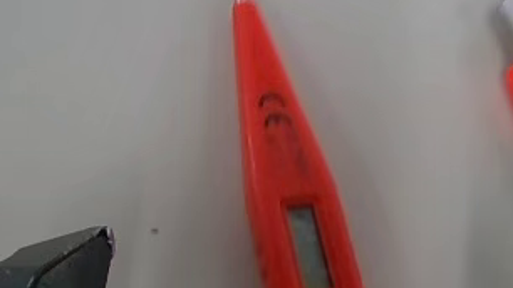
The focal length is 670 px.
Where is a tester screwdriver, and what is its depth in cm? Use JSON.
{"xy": [305, 241], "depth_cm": 12.3}
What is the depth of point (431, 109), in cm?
15.6
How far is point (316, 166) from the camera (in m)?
0.129
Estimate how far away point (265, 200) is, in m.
0.125
